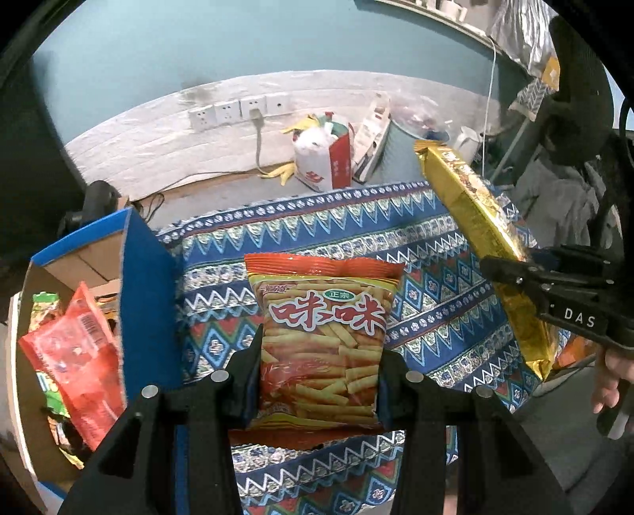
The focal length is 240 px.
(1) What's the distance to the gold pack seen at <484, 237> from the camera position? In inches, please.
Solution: 6.0in
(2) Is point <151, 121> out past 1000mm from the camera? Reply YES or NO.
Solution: NO
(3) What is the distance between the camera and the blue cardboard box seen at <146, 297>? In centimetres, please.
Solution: 18.5cm
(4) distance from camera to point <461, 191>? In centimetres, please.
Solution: 15.5cm
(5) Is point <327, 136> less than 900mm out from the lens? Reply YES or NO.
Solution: YES
